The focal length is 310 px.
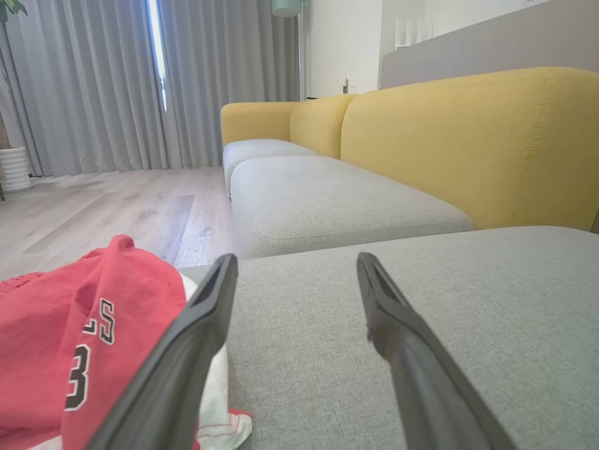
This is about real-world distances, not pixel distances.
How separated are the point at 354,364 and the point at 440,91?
97.4cm

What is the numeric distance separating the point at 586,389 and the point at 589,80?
2.507 feet

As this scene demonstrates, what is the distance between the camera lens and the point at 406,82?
1.628 metres

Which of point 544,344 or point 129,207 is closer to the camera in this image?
point 544,344

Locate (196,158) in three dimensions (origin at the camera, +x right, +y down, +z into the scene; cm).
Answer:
(-119.7, -77.0, 355.1)

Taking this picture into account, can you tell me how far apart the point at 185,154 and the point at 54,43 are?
157.3 cm

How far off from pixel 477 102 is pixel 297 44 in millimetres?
3207

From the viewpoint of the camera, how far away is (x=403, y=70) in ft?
5.395

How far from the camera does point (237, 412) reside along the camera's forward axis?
0.646 feet

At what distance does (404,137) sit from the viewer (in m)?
1.113

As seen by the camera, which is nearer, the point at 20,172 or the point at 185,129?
the point at 20,172

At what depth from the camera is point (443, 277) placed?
364 millimetres

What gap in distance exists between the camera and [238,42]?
130.36 inches

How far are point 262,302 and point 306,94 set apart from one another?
3384mm

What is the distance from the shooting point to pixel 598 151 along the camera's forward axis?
2.279ft

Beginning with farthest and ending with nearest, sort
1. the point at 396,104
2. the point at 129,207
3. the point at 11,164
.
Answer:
the point at 11,164
the point at 129,207
the point at 396,104

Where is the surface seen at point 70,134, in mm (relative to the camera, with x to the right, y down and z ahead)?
(-2416, -956, 3161)

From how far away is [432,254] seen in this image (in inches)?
17.42

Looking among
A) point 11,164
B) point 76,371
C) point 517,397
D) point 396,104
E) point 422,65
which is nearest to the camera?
point 76,371

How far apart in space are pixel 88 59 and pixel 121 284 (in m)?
3.864

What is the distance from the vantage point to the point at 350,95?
5.674ft

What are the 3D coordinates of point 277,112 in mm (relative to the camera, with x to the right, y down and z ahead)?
(-192, -1008, 2771)

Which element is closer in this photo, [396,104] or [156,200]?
[396,104]
